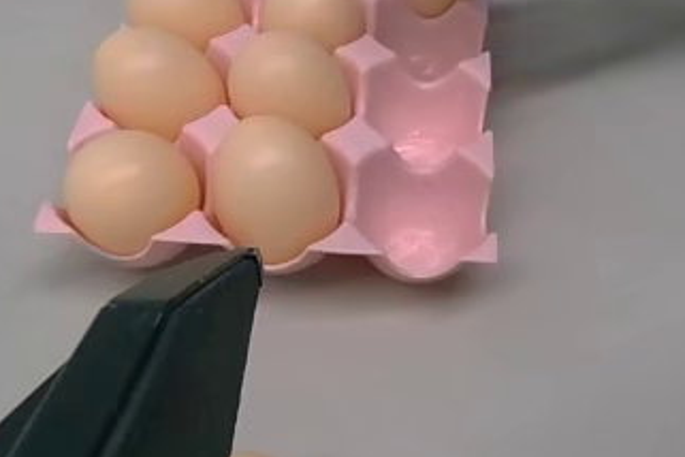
For my lab report, what is the width of the egg at <272, 180>?
About 37 mm.
Give me the depth of the egg at <272, 180>.
About 242 mm.
